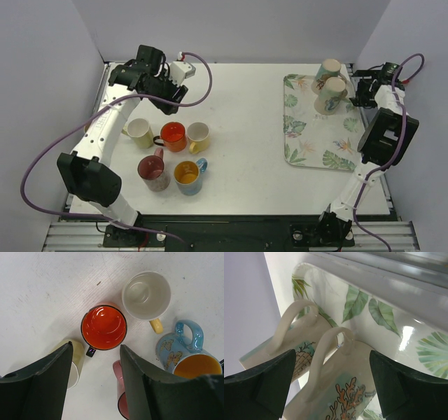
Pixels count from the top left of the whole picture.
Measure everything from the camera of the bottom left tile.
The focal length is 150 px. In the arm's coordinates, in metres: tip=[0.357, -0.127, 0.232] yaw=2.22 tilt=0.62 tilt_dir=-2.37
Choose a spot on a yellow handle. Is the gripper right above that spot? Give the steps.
Yellow handle: at (156, 326)
Going straight down, the gripper lands at: (107, 313)
Error right in the image ≈ 0.091 m
Error up in the image ≈ -0.009 m
Image right, in the arm's axes = (cos(yaw), sin(yaw)) = (cos(2.22), sin(2.22)) = (-0.605, 0.797)
Image up, in the arm's axes = (-sin(yaw), cos(yaw)) = (-0.797, -0.605)
Move = error right × image right + error up × image up = 0.091 × (-0.605, 0.797) + (-0.009) × (-0.797, -0.605) = (-0.048, 0.078) m
Goal = tip + move = (0.357, -0.127) + (-0.048, 0.078) = (0.309, -0.049) m
Distance to move = √((-0.048)² + 0.078²) = 0.092 m
Lined up (within 0.02 m)? 0.092 ≥ 0.02, so no
